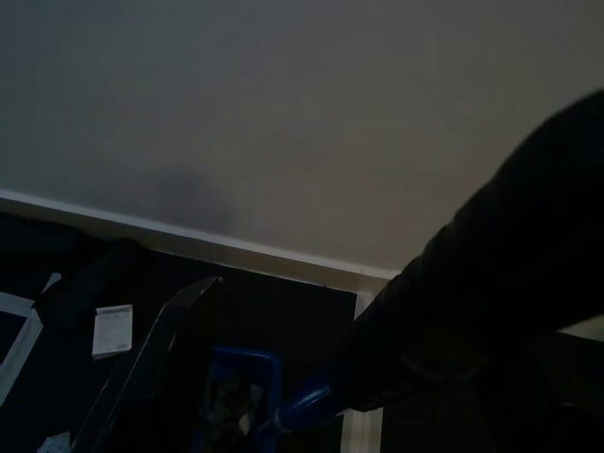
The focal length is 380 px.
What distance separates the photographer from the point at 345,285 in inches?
29.05

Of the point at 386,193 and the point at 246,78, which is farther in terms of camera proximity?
the point at 386,193

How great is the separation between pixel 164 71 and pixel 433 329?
1.348 feet

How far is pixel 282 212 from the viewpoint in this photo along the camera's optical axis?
0.59 meters

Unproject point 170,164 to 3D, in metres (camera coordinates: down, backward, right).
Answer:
(-0.081, -0.536, -0.184)

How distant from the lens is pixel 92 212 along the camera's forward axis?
0.69 meters

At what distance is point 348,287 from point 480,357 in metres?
0.67

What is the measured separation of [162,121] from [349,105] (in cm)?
23.1

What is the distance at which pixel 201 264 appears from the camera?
2.441 feet

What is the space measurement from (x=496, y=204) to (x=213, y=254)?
69.3 cm

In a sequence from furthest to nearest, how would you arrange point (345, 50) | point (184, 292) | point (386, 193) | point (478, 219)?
point (386, 193)
point (345, 50)
point (184, 292)
point (478, 219)

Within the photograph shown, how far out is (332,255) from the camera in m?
0.67

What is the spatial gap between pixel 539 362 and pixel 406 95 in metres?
0.34

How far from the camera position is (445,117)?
15.28 inches

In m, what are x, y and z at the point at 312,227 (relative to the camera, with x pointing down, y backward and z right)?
(0.009, -0.610, 0.020)

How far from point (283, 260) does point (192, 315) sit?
0.62 m

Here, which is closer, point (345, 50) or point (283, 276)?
point (345, 50)

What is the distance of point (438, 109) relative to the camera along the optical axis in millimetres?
382

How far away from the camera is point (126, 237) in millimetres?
721

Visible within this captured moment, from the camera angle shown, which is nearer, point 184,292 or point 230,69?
point 184,292

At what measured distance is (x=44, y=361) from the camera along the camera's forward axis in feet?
2.07

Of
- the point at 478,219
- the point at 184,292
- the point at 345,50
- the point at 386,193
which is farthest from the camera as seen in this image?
the point at 386,193

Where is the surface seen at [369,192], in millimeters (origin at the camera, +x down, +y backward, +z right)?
(-40, -506, 92)
